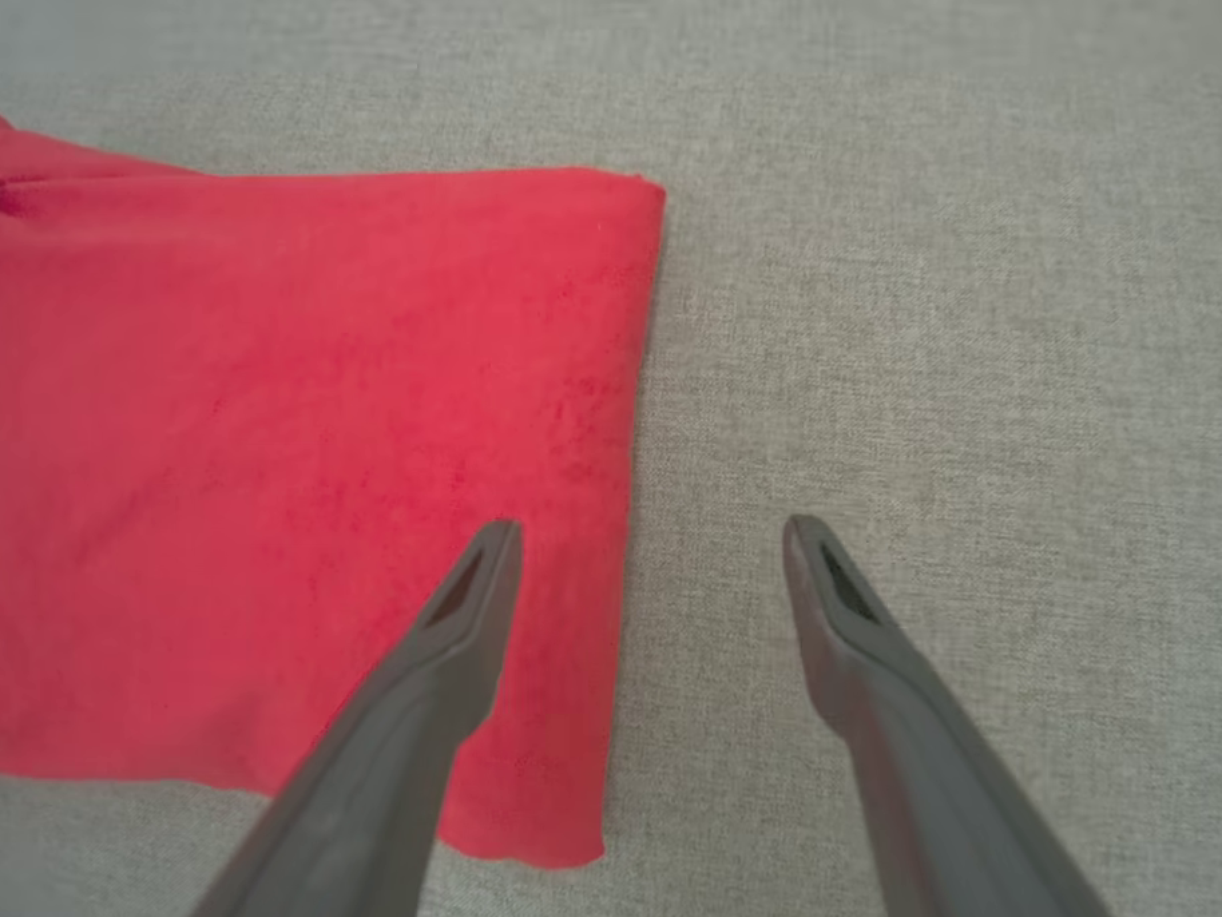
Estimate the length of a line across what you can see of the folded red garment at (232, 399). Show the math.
Real size ≈ 15.8 cm
Edge pixels: (195, 781), (254, 177)
Size in pixels = √((254 - 195)² + (781 - 177)²) = 607 px
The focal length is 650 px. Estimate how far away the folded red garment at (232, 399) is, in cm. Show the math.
Depth = focal length · real size / size in pixels = 650 · 15.8 / 607 = 16.9 cm
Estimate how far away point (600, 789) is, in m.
0.154
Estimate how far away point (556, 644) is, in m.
0.151
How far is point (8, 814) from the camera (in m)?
0.171
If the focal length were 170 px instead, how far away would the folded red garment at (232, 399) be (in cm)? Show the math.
Depth = focal length · real size / size in pixels = 170 · 15.8 / 607 = 4.4 cm
